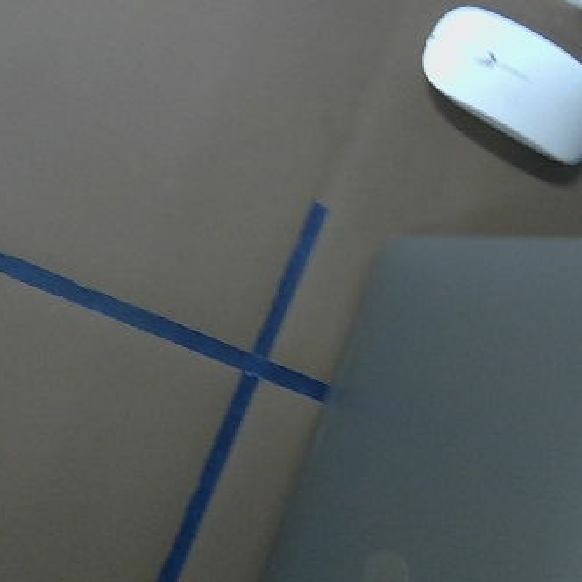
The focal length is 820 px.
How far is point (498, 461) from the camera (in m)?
0.30
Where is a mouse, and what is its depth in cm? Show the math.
Pixel: (493, 65)
Edges: (491, 124), (541, 37)
Span in pixels = sqrt((541 - 491)**2 + (124 - 37)**2) = 100 px
Actual span ~ 5.8 cm
Depth = focal length * actual span / span in pixels = 820 * 5.8 / 100 = 47.6 cm
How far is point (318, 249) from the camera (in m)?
0.43
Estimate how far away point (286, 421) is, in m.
0.42
